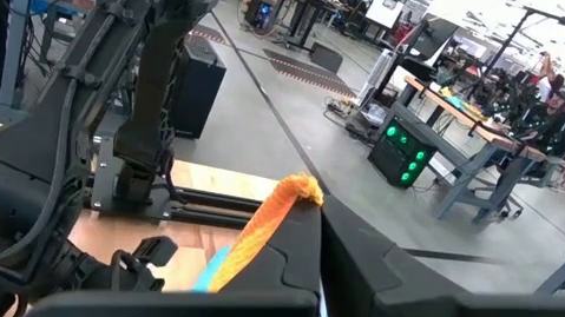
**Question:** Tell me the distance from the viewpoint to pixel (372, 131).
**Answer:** 4.31 metres

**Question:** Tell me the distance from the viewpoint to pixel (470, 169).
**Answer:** 3.35 metres

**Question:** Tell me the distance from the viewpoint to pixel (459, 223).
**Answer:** 3.52 metres

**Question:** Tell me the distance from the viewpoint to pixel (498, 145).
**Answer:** 3.16 metres

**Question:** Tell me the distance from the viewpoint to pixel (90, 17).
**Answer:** 0.30 metres

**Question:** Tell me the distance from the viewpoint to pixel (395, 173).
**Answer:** 3.56 metres

